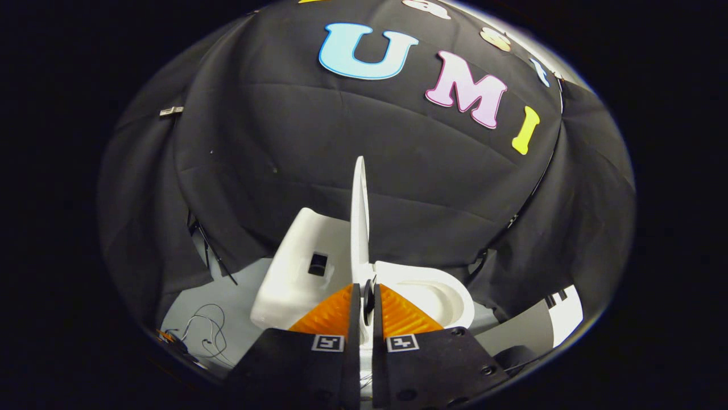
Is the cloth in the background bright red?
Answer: No, it's black.
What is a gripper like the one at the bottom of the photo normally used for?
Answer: Grasping and holding objects
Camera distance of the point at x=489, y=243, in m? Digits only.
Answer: 1.085
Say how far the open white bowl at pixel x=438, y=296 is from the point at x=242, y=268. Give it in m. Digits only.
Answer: 0.964
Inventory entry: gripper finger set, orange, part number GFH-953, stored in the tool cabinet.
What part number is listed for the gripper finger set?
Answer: GFH-953
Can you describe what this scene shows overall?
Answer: A gripper with two orange, ridged fingers is in front of a white object that looks like a small toilet, with a thin upright lid seen edge-on. Black cloth covers the background, and colorful letters are attached to it. A thin dark cable lies on a pale surface at the lower left.
